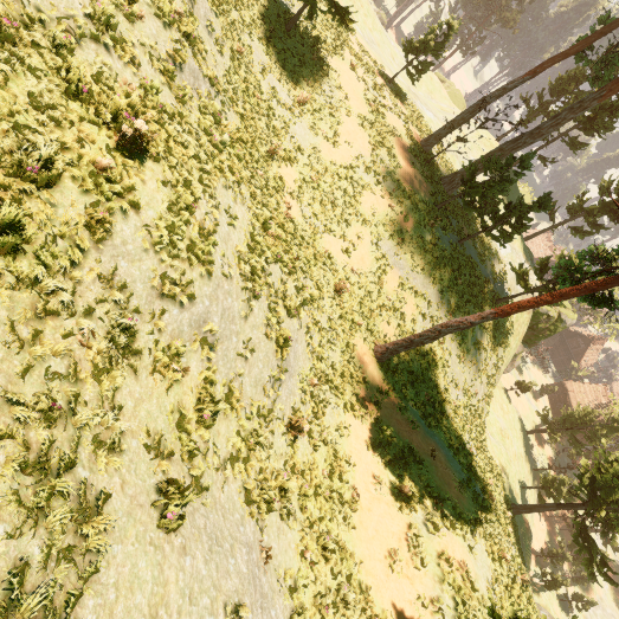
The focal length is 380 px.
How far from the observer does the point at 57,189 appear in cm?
530

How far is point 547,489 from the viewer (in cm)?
4135

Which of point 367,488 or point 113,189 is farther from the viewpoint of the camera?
point 367,488

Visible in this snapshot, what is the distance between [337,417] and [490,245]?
27075 millimetres

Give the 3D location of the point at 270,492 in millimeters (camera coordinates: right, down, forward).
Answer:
(-968, 4407, 9296)

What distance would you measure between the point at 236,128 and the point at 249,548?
45.8 feet

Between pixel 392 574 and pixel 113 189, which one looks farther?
pixel 392 574

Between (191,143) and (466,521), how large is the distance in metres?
16.7

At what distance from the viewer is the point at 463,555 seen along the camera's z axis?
14.2 m

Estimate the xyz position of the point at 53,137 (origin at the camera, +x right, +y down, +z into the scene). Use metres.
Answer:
(-3.89, -2.61, 5.42)

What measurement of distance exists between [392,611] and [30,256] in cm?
1311

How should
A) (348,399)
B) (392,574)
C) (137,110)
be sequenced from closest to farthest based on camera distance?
(137,110), (392,574), (348,399)

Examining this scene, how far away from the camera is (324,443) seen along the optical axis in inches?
542

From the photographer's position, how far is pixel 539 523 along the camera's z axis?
51.3m

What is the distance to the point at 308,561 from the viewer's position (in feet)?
34.2

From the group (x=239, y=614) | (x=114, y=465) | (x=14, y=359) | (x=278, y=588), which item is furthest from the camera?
(x=278, y=588)

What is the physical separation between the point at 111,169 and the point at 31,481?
4810 mm

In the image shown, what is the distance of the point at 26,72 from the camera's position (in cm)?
549

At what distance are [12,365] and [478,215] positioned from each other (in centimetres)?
2879

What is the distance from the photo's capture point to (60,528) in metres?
3.64

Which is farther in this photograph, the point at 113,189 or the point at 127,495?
the point at 113,189

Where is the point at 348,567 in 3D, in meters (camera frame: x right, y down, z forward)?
(1.10, 7.45, 11.40)

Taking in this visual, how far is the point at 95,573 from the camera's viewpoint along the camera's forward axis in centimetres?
388
